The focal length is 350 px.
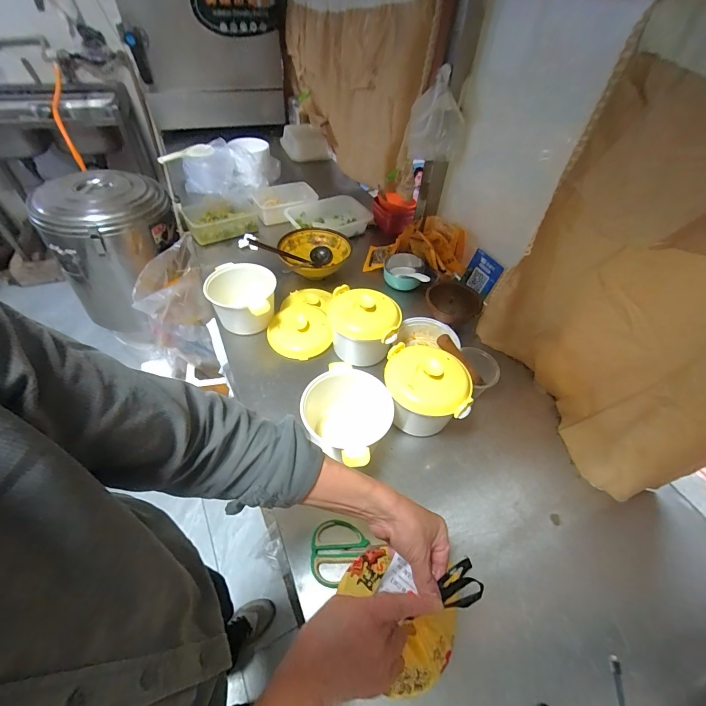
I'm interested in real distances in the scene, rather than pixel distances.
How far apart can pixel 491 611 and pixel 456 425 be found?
33.1 centimetres

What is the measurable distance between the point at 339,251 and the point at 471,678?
1042mm

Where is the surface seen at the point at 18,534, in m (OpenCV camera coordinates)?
(-0.181, 0.098, 0.188)

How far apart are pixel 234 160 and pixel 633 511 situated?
182.0 cm

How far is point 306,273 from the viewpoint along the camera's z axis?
1.017 m

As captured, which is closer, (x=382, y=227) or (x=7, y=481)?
(x=7, y=481)

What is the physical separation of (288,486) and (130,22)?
2217mm

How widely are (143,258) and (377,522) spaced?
1.350m

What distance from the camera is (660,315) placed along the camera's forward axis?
640 mm

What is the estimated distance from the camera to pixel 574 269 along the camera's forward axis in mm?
723

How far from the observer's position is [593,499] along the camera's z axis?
2.259 ft

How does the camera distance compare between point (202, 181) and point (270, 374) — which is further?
point (202, 181)

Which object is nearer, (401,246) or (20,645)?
(20,645)

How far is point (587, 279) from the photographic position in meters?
0.714

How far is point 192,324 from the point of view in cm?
127.4

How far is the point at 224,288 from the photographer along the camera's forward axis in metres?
0.857

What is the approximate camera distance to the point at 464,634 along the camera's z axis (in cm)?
53.5

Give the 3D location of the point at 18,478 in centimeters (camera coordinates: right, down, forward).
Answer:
(-18.3, 6.9, 19.1)

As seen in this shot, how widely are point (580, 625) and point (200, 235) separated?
142.4cm

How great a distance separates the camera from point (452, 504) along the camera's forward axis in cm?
66.8

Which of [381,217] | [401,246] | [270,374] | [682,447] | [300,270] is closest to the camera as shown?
[682,447]

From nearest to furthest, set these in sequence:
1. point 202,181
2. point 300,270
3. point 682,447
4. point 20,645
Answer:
point 20,645
point 682,447
point 300,270
point 202,181

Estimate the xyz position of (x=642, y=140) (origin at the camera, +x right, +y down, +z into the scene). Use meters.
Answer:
(0.469, -0.345, 0.565)
